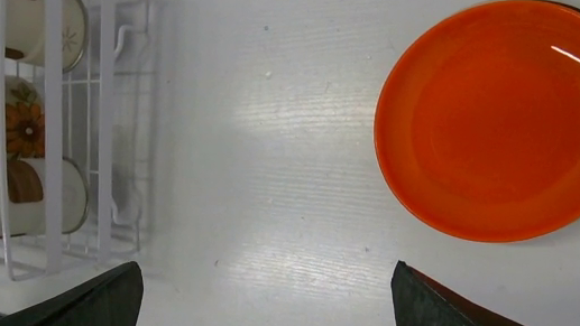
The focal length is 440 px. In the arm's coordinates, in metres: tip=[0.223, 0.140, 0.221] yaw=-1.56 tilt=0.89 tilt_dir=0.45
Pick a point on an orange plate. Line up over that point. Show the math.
Orange plate: pixel (502, 127)
Where the gripper would land: (404, 221)
Error right in the picture ≈ 0.066 m
Error up in the picture ≈ 0.067 m
Picture right, in the arm's axes = (cos(yaw), sin(yaw)) = (cos(-1.56), sin(-1.56)) = (0.011, -1.000)
Picture up, in the arm's axes = (-sin(yaw), cos(yaw)) = (1.000, 0.011)
Move = error right × picture right + error up × picture up = 0.066 × (0.011, -1.000) + 0.067 × (1.000, 0.011) = (0.068, -0.065) m
Target = tip + move = (0.223, 0.140) + (0.068, -0.065) = (0.291, 0.075) m
Distance to move = √(0.068² + (-0.065)²) = 0.094 m
Already lined up (within 0.02 m)? 0.094 ≥ 0.02, so no
